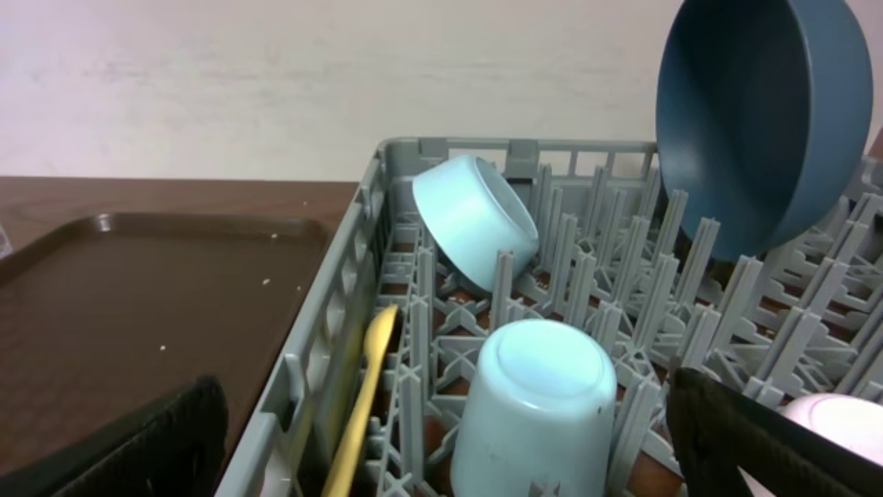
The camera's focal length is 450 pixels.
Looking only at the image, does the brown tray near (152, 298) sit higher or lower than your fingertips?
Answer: higher
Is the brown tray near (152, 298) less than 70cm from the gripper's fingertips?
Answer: yes
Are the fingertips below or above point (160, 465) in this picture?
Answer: above
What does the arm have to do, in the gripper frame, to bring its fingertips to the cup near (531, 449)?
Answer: right: 0.036m, down: 0.072m, forward: 0.053m
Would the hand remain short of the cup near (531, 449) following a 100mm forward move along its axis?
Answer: no
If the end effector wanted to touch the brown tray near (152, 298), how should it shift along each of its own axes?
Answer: left: 0.249m, down: 0.130m, forward: 0.258m
